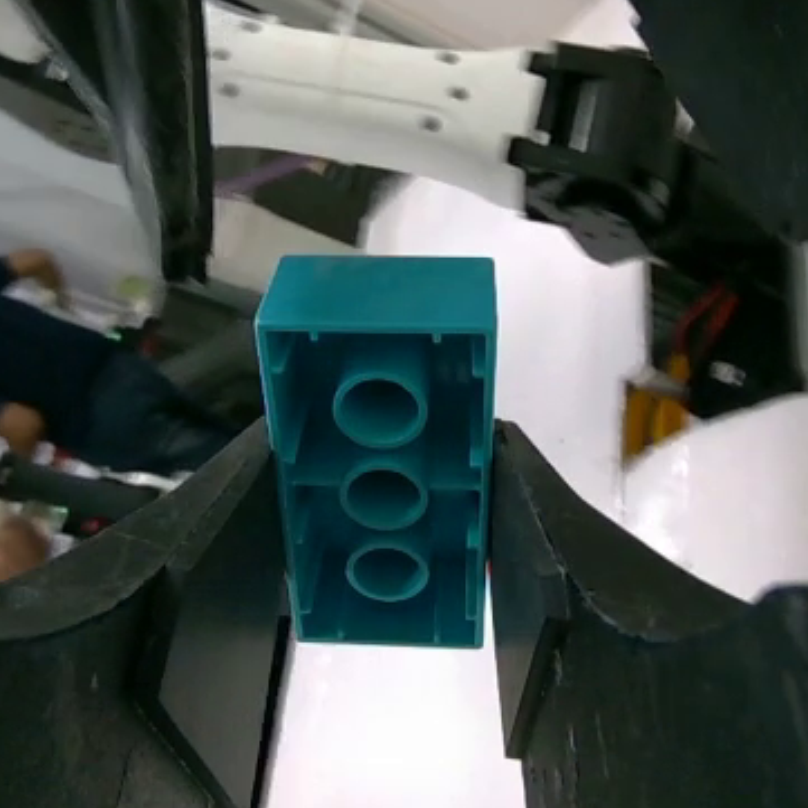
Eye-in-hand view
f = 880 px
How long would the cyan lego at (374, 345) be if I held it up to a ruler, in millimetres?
around 62 mm
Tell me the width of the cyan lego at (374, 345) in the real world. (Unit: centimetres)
It's about 3.0 cm across.
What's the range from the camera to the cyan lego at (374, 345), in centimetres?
The cyan lego at (374, 345) sits about 12.0 cm away.
